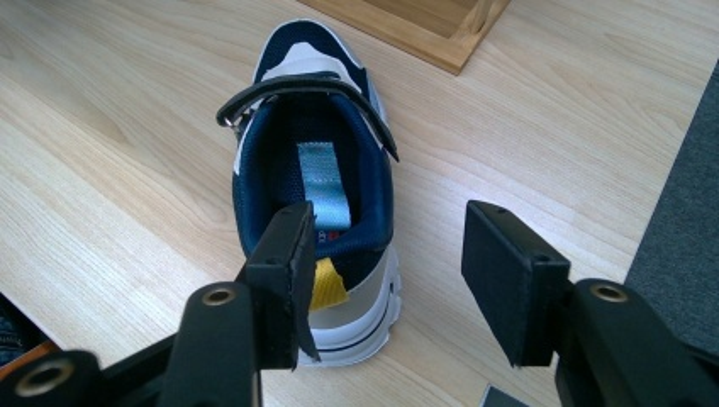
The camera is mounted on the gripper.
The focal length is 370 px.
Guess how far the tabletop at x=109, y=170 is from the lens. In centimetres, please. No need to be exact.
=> ~27 centimetres.
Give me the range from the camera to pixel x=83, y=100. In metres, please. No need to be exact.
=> ~0.29 metres.
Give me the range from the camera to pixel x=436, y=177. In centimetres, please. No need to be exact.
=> ~26 centimetres.
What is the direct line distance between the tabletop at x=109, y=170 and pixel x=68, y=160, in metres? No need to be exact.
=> ~0.03 metres.
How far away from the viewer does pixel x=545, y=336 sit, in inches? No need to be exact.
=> ~3 inches.
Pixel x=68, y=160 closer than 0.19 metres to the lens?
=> No.
